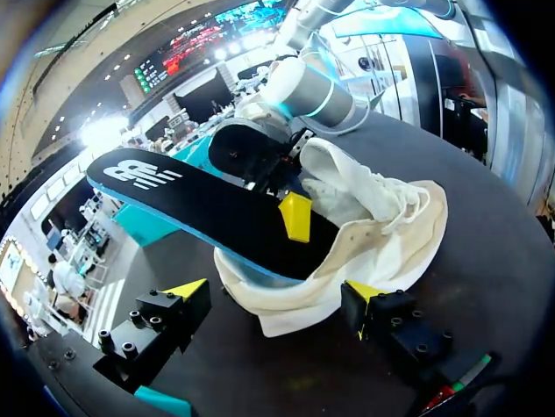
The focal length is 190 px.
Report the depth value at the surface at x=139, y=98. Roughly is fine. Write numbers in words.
four hundred fifty-two centimetres
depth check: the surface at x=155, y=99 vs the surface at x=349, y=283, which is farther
the surface at x=155, y=99
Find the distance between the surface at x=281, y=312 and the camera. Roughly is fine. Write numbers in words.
sixteen centimetres
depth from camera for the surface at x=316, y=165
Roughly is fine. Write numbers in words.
fifteen centimetres
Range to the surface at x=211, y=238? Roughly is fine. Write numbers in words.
eleven centimetres
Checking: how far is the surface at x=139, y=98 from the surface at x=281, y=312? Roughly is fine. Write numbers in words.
seven hundred ninety centimetres
